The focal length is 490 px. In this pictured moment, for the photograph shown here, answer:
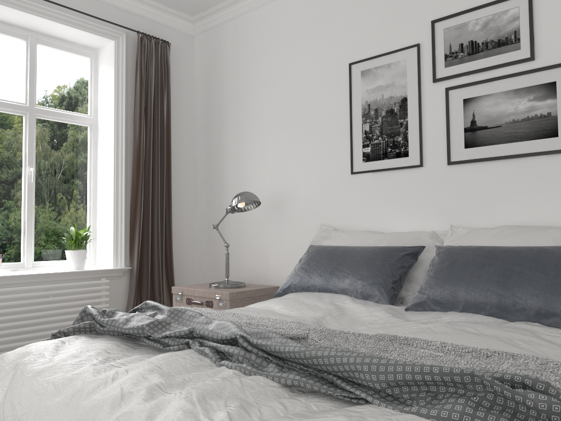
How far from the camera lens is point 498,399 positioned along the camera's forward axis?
3.35ft

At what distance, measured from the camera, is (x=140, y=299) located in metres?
4.11

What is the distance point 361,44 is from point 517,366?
2687mm

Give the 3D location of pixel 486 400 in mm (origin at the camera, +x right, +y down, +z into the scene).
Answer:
(433, 400, 1020)

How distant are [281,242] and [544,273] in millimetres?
2145

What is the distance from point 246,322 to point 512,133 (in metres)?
1.89

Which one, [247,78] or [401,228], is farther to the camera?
[247,78]

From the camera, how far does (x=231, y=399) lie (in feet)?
4.12

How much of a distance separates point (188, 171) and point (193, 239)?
65cm

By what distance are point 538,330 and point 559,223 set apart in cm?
92

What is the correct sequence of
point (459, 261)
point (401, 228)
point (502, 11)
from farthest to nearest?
point (401, 228) → point (502, 11) → point (459, 261)

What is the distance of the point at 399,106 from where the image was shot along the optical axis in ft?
10.7

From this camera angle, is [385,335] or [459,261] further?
[459,261]

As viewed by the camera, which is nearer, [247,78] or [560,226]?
[560,226]

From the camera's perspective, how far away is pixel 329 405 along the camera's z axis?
4.02 ft

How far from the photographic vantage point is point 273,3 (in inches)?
160

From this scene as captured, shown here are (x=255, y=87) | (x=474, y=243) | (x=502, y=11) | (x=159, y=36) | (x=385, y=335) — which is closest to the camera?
(x=385, y=335)

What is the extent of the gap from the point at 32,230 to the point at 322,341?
10.2 feet

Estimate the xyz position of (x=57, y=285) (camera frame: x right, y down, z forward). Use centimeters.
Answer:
(-164, 55, 357)

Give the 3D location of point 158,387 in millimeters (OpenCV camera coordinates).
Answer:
(-341, 493, 1354)

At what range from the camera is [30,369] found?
1.65m

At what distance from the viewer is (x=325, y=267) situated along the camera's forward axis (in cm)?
286

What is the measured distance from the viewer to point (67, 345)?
188 centimetres
